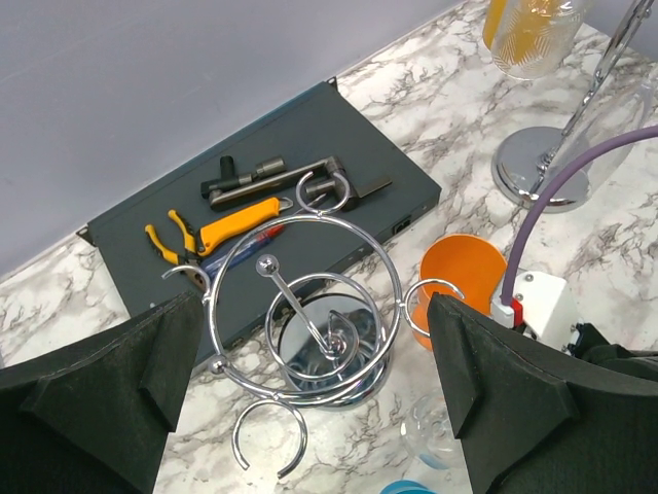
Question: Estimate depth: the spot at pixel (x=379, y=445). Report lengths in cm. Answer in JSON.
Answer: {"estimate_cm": 46.7}

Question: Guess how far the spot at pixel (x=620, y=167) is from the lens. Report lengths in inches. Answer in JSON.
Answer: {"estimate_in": 23.3}

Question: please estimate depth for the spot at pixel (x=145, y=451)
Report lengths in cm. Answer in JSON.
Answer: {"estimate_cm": 10.6}

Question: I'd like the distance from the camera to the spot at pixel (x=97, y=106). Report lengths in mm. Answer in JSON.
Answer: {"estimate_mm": 537}

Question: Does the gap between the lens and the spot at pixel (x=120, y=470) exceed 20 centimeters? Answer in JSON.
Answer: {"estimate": false}

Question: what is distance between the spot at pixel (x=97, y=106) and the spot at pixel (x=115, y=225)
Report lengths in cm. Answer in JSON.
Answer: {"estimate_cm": 16.6}

